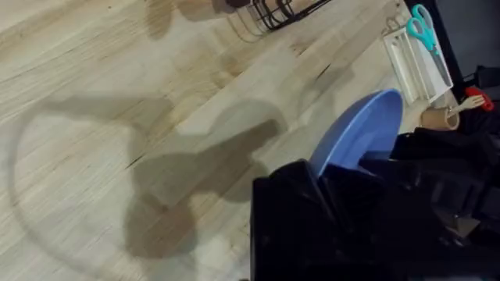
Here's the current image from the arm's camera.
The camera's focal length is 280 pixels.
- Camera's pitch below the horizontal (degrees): 63 degrees
